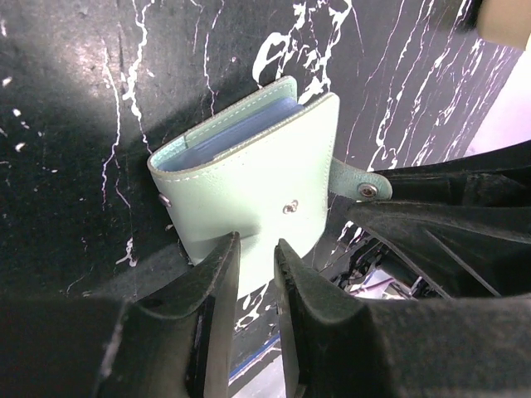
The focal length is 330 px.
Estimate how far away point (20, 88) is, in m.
0.078
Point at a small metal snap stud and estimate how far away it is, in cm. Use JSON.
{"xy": [290, 207], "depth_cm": 15.5}
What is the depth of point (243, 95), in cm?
13.0
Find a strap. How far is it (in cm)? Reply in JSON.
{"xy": [357, 184], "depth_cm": 16.2}
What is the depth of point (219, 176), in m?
0.112
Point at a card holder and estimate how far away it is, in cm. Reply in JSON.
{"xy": [251, 172], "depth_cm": 12.0}
